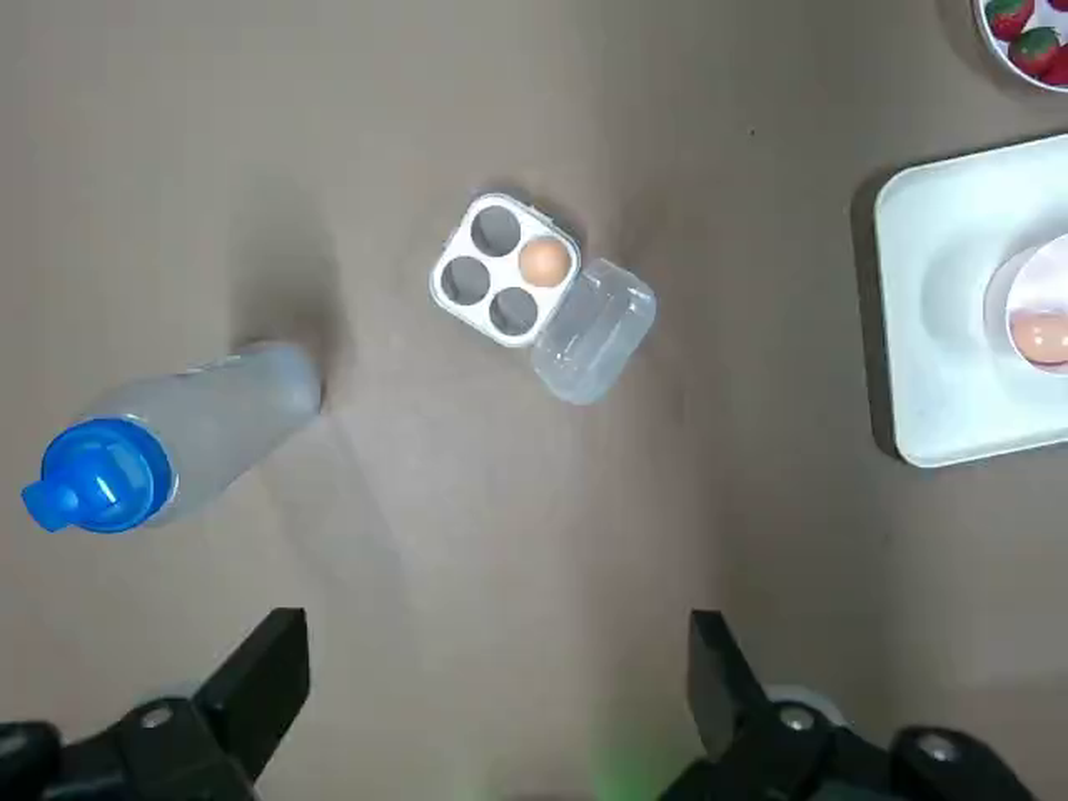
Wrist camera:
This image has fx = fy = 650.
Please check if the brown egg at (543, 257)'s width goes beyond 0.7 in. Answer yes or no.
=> yes
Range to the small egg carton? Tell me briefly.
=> 21.5 in, roughly.
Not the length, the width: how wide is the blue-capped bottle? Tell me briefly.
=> The blue-capped bottle: about 3.2 in.
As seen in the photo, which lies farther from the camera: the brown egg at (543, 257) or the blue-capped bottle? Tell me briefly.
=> It's the brown egg.
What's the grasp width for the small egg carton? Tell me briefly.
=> Probably around 4.0 in.
